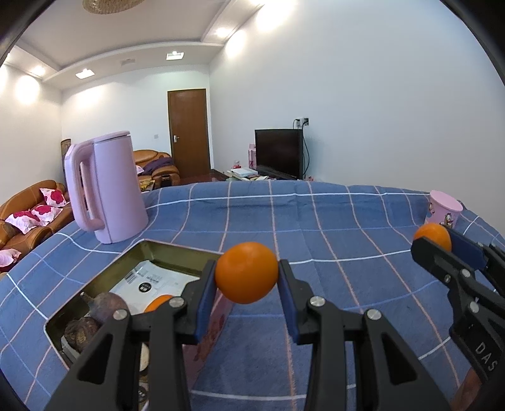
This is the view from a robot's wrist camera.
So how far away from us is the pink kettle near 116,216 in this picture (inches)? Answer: ~12.5 inches.
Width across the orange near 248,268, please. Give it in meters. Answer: ~0.037 meters.
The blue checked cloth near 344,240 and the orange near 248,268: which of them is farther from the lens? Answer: The blue checked cloth.
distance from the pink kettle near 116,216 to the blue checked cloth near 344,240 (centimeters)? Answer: ~43.1 centimeters.
